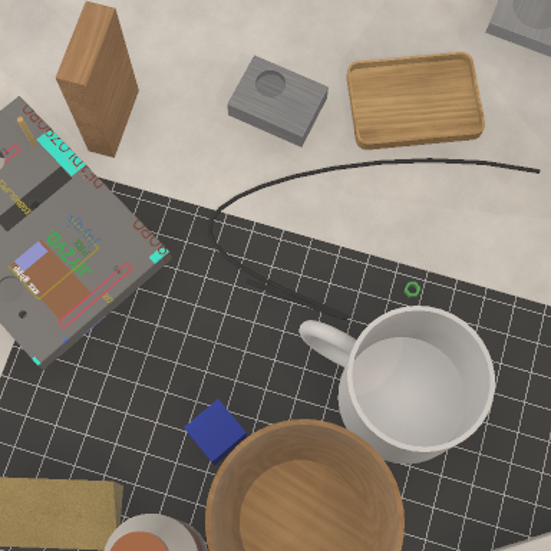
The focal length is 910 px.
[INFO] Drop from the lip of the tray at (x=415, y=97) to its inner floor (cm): 0.8 cm
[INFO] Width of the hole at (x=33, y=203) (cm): 0.8 cm
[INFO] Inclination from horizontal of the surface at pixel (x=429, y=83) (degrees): 0 deg
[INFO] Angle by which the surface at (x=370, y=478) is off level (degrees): 77 deg
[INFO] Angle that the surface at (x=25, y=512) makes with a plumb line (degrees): 45 deg
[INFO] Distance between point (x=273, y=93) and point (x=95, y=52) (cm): 15.0 cm
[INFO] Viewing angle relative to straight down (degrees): 17 deg
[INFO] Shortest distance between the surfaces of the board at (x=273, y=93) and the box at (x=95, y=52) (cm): 7.0 cm
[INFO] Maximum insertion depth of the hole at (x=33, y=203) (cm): 0.7 cm
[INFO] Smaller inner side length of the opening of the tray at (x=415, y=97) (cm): 6.4 cm
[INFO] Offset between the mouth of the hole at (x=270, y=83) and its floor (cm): 0.7 cm
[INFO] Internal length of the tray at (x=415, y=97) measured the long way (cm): 9.1 cm
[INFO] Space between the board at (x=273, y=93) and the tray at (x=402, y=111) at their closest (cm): 1.7 cm
